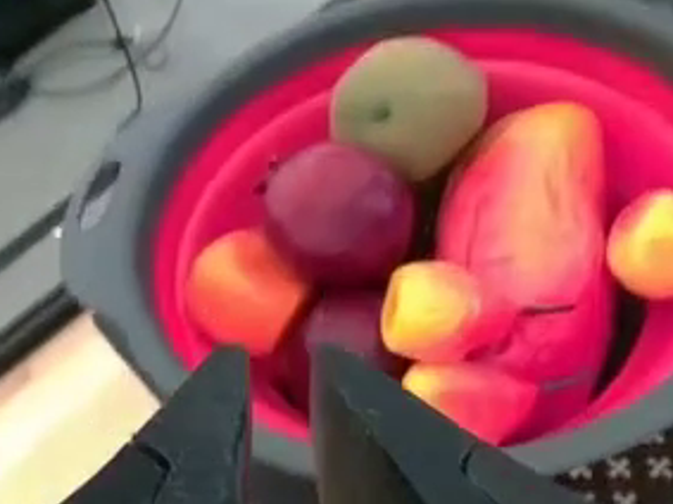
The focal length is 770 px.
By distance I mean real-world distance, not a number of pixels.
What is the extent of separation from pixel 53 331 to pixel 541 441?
15.97 inches

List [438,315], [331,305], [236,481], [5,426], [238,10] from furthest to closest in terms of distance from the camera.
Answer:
[238,10] → [5,426] → [331,305] → [438,315] → [236,481]

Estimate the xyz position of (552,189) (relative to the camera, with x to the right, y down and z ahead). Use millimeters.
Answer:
(64, -19, 248)

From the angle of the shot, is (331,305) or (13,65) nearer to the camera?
(331,305)

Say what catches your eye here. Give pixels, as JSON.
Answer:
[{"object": "fruit", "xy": [443, 253]}]

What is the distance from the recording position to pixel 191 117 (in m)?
0.278

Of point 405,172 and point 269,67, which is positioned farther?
point 269,67

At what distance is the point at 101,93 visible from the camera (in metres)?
2.126

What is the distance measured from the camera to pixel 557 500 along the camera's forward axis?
68 mm

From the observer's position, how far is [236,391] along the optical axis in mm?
88

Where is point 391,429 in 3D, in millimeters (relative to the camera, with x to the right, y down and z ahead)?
(5, 18, 80)

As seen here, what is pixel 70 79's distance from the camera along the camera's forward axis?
2192 millimetres

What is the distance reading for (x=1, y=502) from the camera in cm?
44.7

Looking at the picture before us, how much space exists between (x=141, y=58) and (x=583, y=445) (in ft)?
7.114

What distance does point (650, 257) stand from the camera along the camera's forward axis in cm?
23.0

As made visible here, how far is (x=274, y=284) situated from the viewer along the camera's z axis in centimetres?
24.4

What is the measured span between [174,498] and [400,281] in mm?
161

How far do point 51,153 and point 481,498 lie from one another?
2.133 metres
